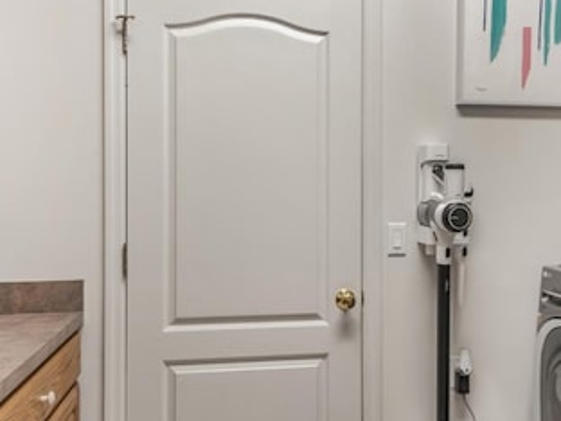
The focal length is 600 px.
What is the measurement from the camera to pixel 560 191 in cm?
220

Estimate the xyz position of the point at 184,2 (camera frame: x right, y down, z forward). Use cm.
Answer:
(-32, -69, 203)

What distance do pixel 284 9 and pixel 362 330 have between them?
1.14 m

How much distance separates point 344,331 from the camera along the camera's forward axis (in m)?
2.08

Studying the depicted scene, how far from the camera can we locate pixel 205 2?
80.1 inches

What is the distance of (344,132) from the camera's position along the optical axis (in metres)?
2.09

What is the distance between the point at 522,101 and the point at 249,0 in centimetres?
103

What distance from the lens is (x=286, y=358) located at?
2.06m

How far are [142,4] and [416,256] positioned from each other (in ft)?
4.14

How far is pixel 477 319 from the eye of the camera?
7.06 feet

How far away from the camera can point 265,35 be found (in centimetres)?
206

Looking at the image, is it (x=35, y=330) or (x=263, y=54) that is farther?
(x=263, y=54)

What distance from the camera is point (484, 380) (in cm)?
216

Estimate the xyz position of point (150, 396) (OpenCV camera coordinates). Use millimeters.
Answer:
(-431, 620, 1999)

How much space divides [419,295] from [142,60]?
1248 millimetres

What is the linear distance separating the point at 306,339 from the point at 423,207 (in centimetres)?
61

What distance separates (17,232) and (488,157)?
1640 millimetres

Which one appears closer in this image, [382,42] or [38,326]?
[38,326]

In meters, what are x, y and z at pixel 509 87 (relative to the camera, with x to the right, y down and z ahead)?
(0.83, -0.44, 2.13)

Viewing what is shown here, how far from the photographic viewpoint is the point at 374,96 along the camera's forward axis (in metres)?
2.09

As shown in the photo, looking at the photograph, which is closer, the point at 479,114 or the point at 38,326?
the point at 38,326
